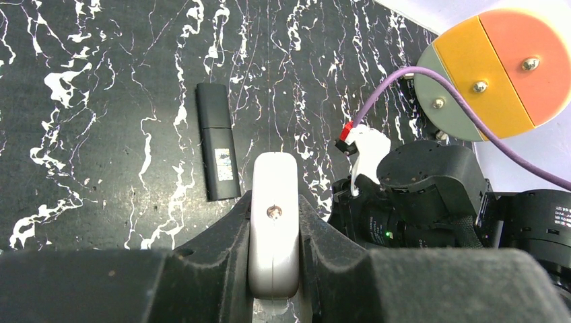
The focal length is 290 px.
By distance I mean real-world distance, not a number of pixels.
The Euclidean distance from pixel (541, 235) to pixel (404, 126) measures 424 mm.
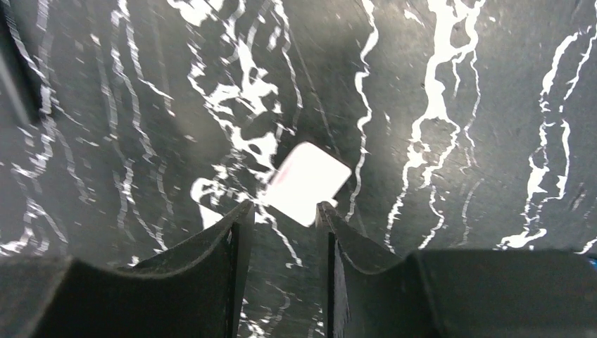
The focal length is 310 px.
The Euclidean distance from pixel (90, 320) to pixel (450, 106) measures 169 mm.
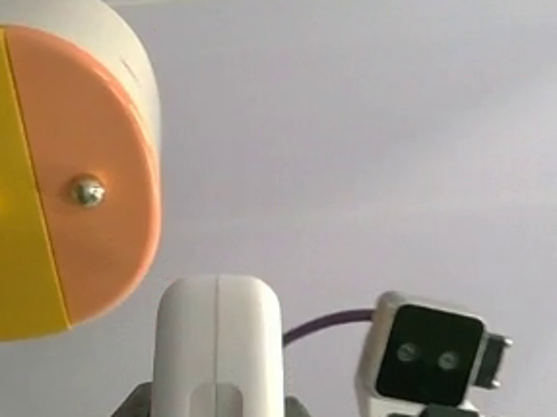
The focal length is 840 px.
The Euclidean distance from pixel (460, 315) to pixel (131, 8) measures 662 mm.
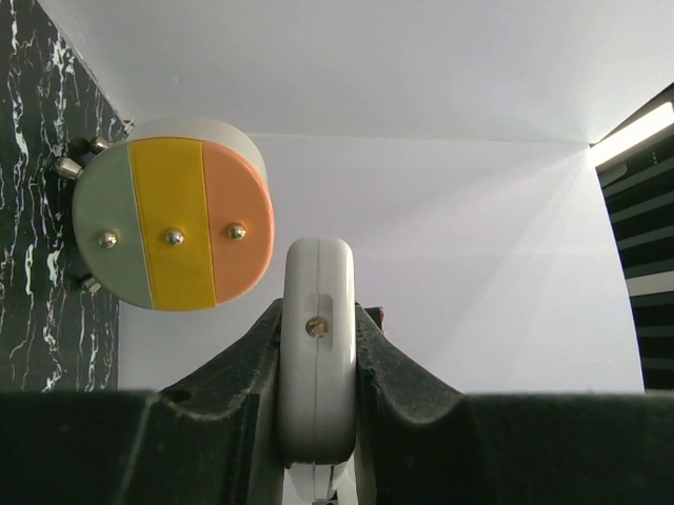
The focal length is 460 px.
The Euclidean distance from pixel (634, 371) to pixel (491, 372) measures 277 mm.
